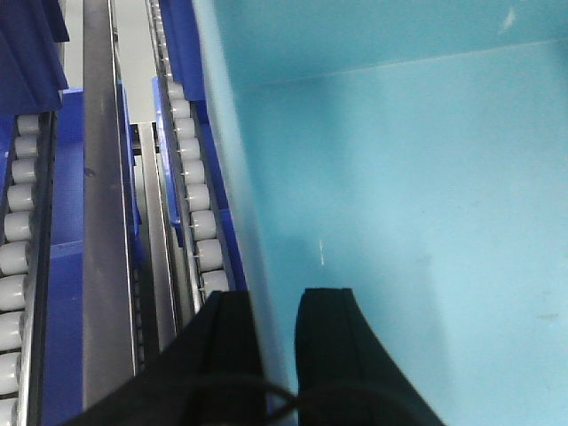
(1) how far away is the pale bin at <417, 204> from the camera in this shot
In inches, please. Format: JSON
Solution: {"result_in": 7.9}
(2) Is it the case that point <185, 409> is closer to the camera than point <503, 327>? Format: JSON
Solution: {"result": true}
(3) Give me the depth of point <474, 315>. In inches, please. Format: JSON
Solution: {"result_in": 7.7}
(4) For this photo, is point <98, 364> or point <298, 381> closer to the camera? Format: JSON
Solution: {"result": "point <298, 381>"}
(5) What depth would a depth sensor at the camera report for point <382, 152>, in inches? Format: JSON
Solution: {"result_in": 8.1}
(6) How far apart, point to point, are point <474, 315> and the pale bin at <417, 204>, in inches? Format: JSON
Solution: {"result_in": 2.2}
